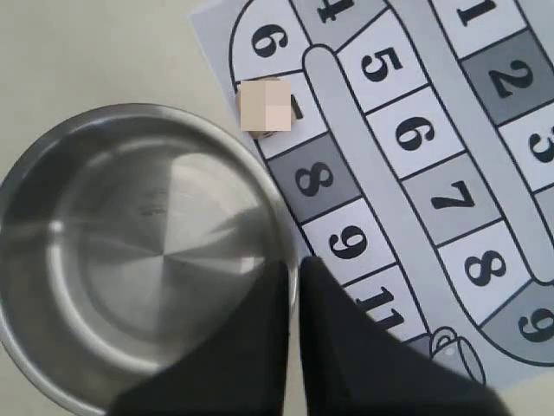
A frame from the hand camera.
Operator: Estimate the real-world distance between the point at <45, 400> and the point at <220, 176>.
Robot: 18.9 cm
Operator: Estimate the real-world distance between the point at <480, 217> and the point at <244, 101>.
Robot: 16.0 cm
Operator: Estimate the real-world distance between the point at <292, 190> and the point at <189, 125>.
Robot: 7.9 cm
Operator: Which lies at a shorter distance from the camera: the point at <189, 125> or the point at <292, 190>?
Robot: The point at <189, 125>
Operator: What's the distance to the point at <414, 229> from the camera position?
Robot: 26.7 cm
